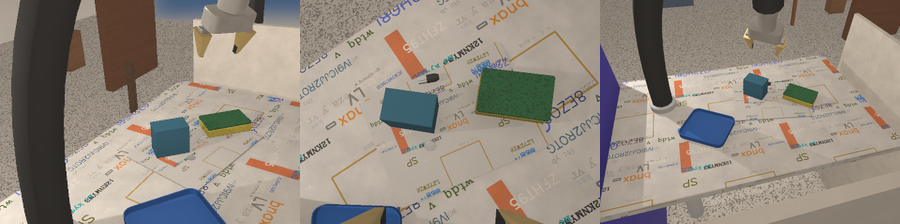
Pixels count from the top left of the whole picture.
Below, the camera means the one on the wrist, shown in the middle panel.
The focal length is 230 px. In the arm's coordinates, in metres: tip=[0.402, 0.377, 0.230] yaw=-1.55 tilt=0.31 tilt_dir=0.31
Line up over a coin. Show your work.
Coin: pixel (429, 145)
Going straight down, the gripper lands at: (444, 182)
Error right in the image ≈ -0.025 m
Error up in the image ≈ 0.062 m
Image right, in the arm's axes = (cos(yaw), sin(yaw)) = (cos(-1.55), sin(-1.55)) = (0.021, -1.000)
Image up, in the arm's axes = (-sin(yaw), cos(yaw)) = (1.000, 0.021)
Move = error right * image right + error up * image up = -0.025 * (0.021, -1.000) + 0.062 * (1.000, 0.021) = (0.061, 0.026) m
Goal = tip + move = (0.402, 0.377) + (0.061, 0.026) = (0.463, 0.403) m
Distance to move = sqrt(0.061^2 + 0.026^2) = 0.066 m
Lined up before the move (within 0.02 m)? 0.066 >= 0.02, so no
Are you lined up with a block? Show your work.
Block: pixel (410, 110)
Going straight down, the gripper lands at: (444, 182)
Error right in the image ≈ -0.049 m
Error up in the image ≈ 0.109 m
Image right, in the arm's axes = (cos(yaw), sin(yaw)) = (cos(-1.55), sin(-1.55)) = (0.021, -1.000)
Image up, in the arm's axes = (-sin(yaw), cos(yaw)) = (1.000, 0.021)
Move = error right * image right + error up * image up = -0.049 * (0.021, -1.000) + 0.109 * (1.000, 0.021) = (0.108, 0.051) m
Goal = tip + move = (0.402, 0.377) + (0.108, 0.051) = (0.510, 0.428) m
Distance to move = sqrt(0.108^2 + 0.051^2) = 0.119 m
Lined up (within 0.02 m)? 0.119 >= 0.02, so no
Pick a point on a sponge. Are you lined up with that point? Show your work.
Sponge: pixel (515, 95)
Going straight down, the gripper lands at: (444, 182)
Error right in the image ≈ 0.114 m
Error up in the image ≈ 0.141 m
Image right, in the arm's axes = (cos(yaw), sin(yaw)) = (cos(-1.55), sin(-1.55)) = (0.021, -1.000)
Image up, in the arm's axes = (-sin(yaw), cos(yaw)) = (1.000, 0.021)
Move = error right * image right + error up * image up = 0.114 * (0.021, -1.000) + 0.141 * (1.000, 0.021) = (0.143, -0.111) m
Goal = tip + move = (0.402, 0.377) + (0.143, -0.111) = (0.545, 0.266) m
Distance to move = sqrt(0.143^2 + (-0.111)^2) = 0.181 m
Lined up (within 0.02 m)? 0.181 >= 0.02, so no
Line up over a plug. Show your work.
Plug: pixel (428, 79)
Going straight down, the gripper lands at: (444, 182)
Error right in the image ≈ -0.026 m
Error up in the image ≈ 0.177 m
Image right, in the arm's axes = (cos(yaw), sin(yaw)) = (cos(-1.55), sin(-1.55)) = (0.021, -1.000)
Image up, in the arm's axes = (-sin(yaw), cos(yaw)) = (1.000, 0.021)
Move = error right * image right + error up * image up = -0.026 * (0.021, -1.000) + 0.177 * (1.000, 0.021) = (0.176, 0.030) m
Goal = tip + move = (0.402, 0.377) + (0.176, 0.030) = (0.578, 0.407) m
Distance to move = sqrt(0.176^2 + 0.030^2) = 0.179 m
Lined up before the move (within 0.02 m)? 0.179 >= 0.02, so no
